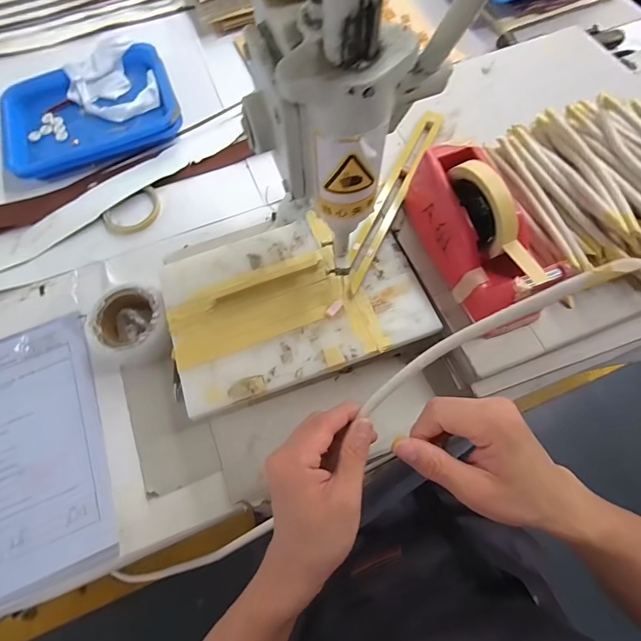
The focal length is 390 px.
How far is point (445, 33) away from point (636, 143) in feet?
0.95

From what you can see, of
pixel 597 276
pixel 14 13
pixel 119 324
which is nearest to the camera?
pixel 597 276

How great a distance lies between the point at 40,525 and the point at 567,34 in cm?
96.1

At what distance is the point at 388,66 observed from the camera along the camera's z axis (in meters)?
0.22

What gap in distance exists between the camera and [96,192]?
591 mm

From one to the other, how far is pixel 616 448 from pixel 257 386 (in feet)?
3.68

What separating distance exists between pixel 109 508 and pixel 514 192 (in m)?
0.59

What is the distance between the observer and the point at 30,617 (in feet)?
3.15

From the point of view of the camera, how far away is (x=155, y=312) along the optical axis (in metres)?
0.47

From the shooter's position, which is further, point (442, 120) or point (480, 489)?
point (442, 120)

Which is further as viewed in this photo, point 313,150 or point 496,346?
point 496,346

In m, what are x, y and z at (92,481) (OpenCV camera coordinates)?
(-0.265, 0.187, 0.444)

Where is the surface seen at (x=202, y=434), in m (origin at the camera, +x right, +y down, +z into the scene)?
(-0.142, 0.136, 0.463)

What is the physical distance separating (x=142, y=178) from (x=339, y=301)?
391 mm

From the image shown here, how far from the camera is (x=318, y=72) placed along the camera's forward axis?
0.720 ft

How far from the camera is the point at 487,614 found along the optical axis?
0.34m

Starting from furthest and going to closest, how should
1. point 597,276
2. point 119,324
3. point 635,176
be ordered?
point 119,324
point 635,176
point 597,276

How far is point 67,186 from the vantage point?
1.974ft

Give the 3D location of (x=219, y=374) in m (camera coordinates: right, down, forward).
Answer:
(-0.114, 0.060, 0.432)

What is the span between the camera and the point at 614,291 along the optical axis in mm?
454

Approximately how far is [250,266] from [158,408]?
208 mm

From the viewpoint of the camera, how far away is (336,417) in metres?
0.31

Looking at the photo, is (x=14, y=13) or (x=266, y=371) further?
(x=14, y=13)
